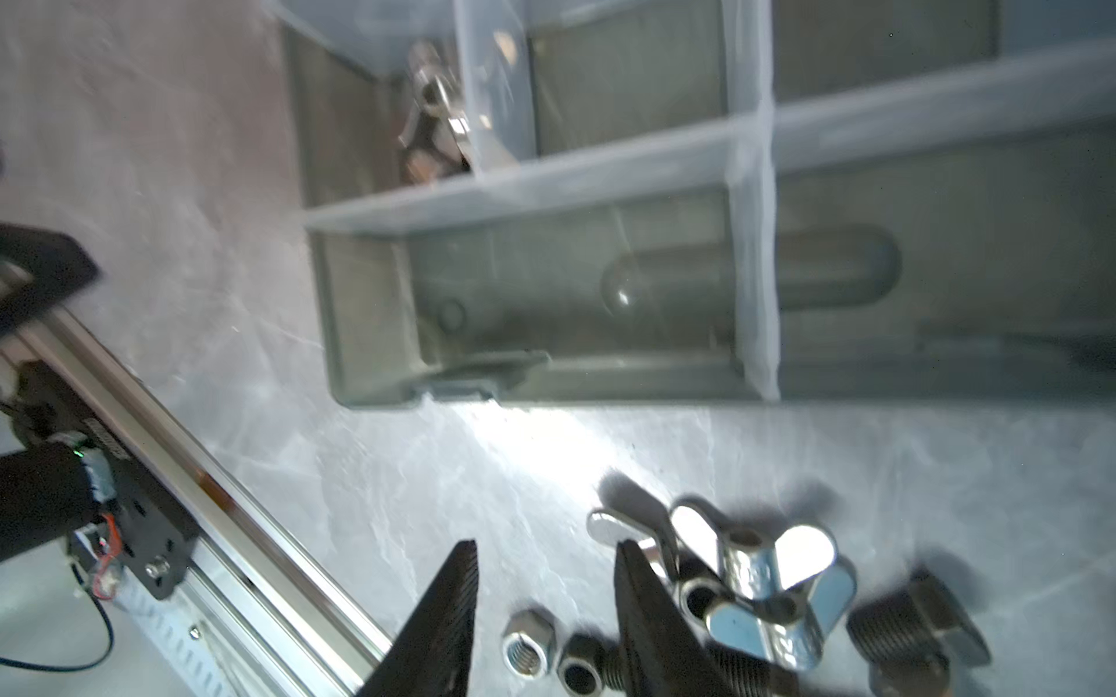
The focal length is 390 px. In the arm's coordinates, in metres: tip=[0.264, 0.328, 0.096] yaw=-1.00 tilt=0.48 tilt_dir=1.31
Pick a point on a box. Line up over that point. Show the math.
Box: pixel (374, 315)
Going straight down, the gripper lands at: (603, 440)
Offset right in the image ≈ -0.093 m
Offset up in the image ≈ 0.051 m
Image right, in the arm's axes = (cos(yaw), sin(yaw)) = (cos(-1.00), sin(-1.00)) = (0.540, -0.841)
Image up, in the arm's axes = (-sin(yaw), cos(yaw)) = (0.841, 0.540)
Move = offset right × image right + offset up × image up = -0.093 × (0.540, -0.841) + 0.051 × (0.841, 0.540) = (-0.007, 0.106) m
Target = tip + move = (0.264, 0.328) + (-0.007, 0.106) = (0.257, 0.434) m
Distance to move = √((-0.007)² + 0.106²) = 0.106 m
Lined up to begin with (within 0.02 m)? 0.106 ≥ 0.02, so no
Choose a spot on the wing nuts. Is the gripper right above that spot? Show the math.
Wing nuts: pixel (754, 567)
Going straight down, the gripper lands at: (603, 440)
Offset right in the image ≈ 0.059 m
Offset up in the image ≈ -0.033 m
Image right, in the arm's axes = (cos(yaw), sin(yaw)) = (cos(-1.00), sin(-1.00)) = (0.540, -0.841)
Image up, in the arm's axes = (-sin(yaw), cos(yaw)) = (0.841, 0.540)
Move = offset right × image right + offset up × image up = 0.059 × (0.540, -0.841) + (-0.033) × (0.841, 0.540) = (0.004, -0.067) m
Target = tip + move = (0.264, 0.328) + (0.004, -0.067) = (0.268, 0.261) m
Distance to move = √(0.004² + (-0.067)²) = 0.067 m
Lined up (within 0.02 m)? 0.067 ≥ 0.02, so no
